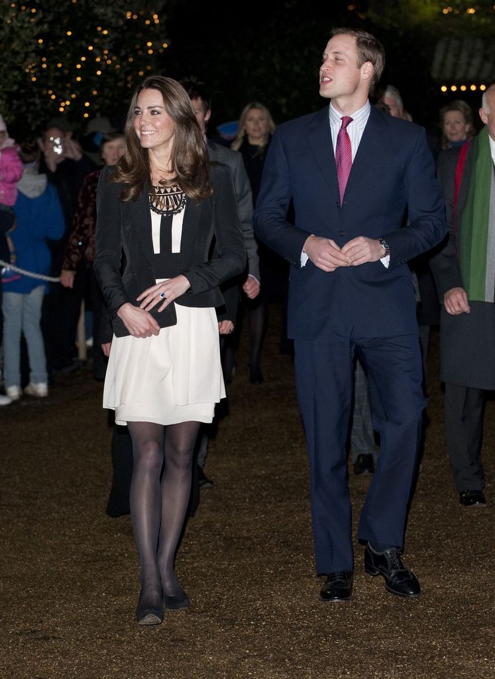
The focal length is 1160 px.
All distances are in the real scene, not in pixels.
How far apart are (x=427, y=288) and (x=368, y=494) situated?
2.49m

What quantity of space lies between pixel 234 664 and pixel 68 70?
42.3 feet

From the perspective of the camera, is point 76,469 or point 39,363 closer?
point 76,469

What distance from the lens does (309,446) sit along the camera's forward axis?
5.07 meters

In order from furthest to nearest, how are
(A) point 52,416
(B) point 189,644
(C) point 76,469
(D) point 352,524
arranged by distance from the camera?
1. (A) point 52,416
2. (C) point 76,469
3. (D) point 352,524
4. (B) point 189,644

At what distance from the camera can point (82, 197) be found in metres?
7.33

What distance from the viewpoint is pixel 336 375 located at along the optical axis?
16.2ft

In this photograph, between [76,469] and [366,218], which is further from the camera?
[76,469]

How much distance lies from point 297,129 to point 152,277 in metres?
0.90

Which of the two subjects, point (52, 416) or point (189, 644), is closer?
point (189, 644)

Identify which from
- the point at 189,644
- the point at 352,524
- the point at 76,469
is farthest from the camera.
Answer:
the point at 76,469

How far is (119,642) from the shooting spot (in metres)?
4.55

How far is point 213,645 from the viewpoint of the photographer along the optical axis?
4.49 meters

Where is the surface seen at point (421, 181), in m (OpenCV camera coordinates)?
(0.73, -0.67, 4.89)

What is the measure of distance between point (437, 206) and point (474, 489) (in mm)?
2093

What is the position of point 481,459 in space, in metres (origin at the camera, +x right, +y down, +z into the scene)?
(1.52, 0.78, 7.57)

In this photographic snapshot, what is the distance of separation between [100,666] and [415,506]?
2594 millimetres

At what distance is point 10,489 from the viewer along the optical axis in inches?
279

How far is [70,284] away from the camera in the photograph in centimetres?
884

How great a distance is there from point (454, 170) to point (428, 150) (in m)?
1.33

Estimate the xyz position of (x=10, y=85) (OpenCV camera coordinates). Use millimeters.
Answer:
(-2650, -2847, 13008)

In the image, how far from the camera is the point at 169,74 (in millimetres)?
20719

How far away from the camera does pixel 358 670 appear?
422 centimetres
